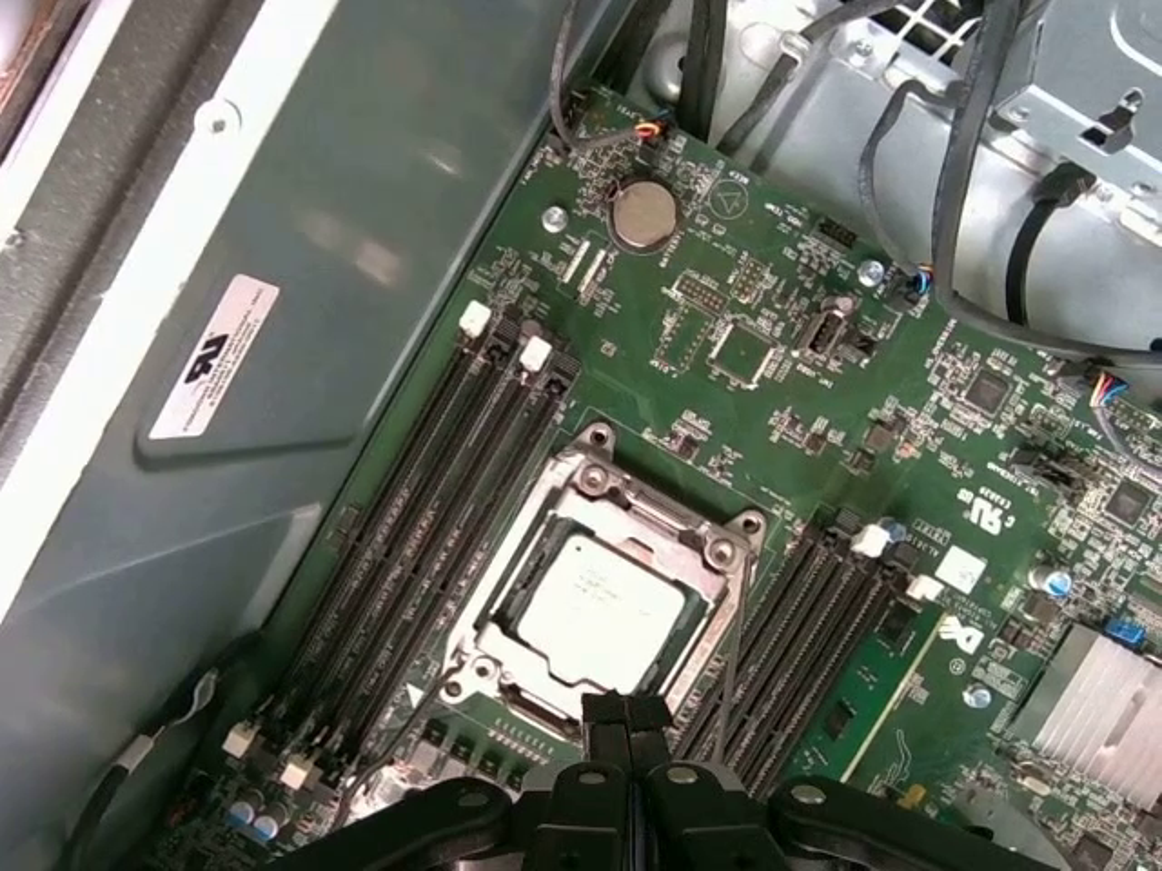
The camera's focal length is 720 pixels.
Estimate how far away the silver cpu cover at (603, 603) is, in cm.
23.1
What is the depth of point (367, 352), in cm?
19.1
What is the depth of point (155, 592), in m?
0.151
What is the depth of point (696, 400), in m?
0.228
